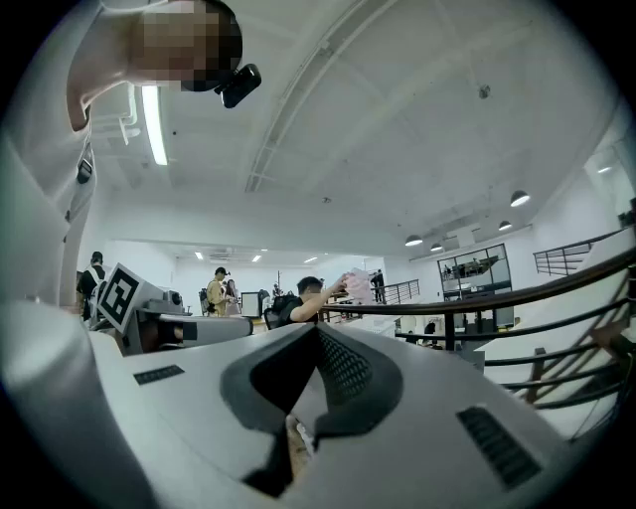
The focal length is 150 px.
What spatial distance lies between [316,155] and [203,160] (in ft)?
6.883

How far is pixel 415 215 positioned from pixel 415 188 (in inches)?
56.95

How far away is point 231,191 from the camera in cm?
285.4

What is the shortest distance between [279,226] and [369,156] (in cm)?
241.7

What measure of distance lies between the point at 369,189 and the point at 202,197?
12.523ft

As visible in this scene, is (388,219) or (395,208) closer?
(395,208)

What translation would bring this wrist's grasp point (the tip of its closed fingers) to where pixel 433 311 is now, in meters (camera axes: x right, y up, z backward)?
(0.734, -0.328, -0.665)

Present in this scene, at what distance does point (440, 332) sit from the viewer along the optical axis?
546.1cm

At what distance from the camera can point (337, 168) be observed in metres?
2.852

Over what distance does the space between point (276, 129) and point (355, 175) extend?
1.906 metres

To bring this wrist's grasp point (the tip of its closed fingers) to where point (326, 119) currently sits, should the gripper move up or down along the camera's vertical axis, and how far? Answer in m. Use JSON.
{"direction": "up", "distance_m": 2.040}

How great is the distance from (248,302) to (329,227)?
2756 millimetres

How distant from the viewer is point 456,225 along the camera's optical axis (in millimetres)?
4528

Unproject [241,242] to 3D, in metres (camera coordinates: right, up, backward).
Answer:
(-1.579, 0.193, -2.870)

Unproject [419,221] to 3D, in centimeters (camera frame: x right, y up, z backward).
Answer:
(368.3, 110.5, -479.0)

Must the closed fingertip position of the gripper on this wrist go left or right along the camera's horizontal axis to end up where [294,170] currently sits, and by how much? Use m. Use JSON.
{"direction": "left", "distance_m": 0.480}

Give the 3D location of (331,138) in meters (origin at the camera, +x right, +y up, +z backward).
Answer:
(0.213, 1.903, -2.166)

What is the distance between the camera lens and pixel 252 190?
2955 mm

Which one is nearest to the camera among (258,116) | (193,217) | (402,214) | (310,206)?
(258,116)

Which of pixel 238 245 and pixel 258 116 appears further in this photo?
pixel 238 245

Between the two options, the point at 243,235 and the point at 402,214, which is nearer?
the point at 243,235

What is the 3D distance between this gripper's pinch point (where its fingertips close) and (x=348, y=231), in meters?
4.449

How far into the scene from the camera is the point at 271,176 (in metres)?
2.831

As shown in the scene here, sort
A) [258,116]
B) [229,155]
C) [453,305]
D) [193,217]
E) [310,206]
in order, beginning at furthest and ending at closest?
1. [310,206]
2. [193,217]
3. [229,155]
4. [258,116]
5. [453,305]

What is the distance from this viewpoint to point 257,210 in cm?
312.9

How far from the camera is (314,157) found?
2.531 m

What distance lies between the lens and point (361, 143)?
2.283 meters
